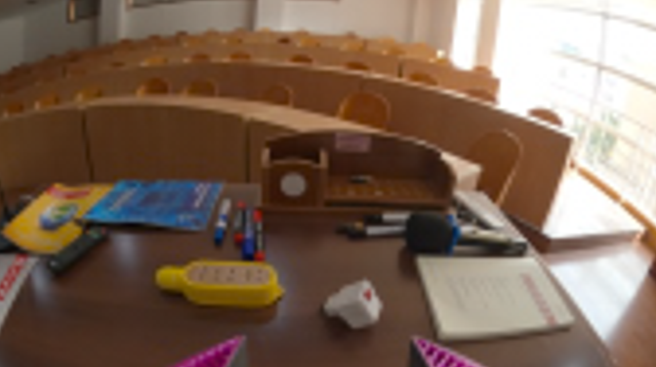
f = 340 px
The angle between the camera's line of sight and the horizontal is 25°.
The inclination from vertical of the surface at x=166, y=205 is 87°.
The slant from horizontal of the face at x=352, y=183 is 10°.
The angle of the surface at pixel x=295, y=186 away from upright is 3°.
